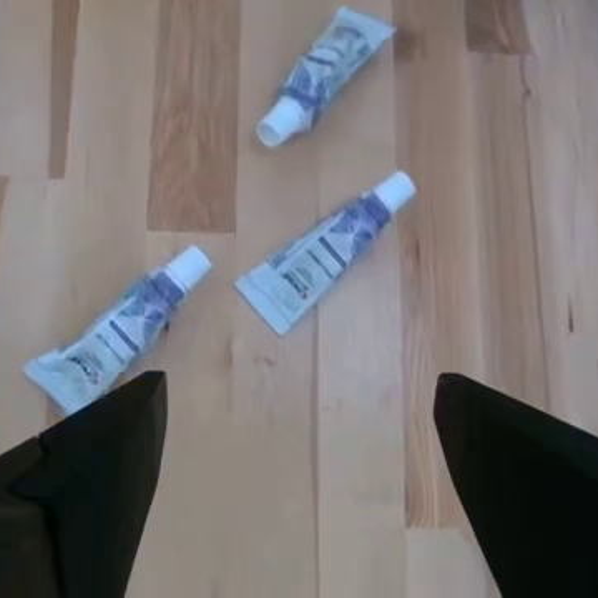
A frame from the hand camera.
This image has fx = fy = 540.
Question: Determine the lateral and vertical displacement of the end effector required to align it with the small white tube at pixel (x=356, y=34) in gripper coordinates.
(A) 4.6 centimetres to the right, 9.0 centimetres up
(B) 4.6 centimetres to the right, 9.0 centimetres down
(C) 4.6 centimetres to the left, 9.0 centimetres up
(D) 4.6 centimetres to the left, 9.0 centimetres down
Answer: (A) 4.6 centimetres to the right, 9.0 centimetres up

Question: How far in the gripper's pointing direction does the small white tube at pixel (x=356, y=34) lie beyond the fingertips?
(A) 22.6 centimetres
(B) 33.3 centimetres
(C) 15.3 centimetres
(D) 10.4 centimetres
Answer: (A) 22.6 centimetres

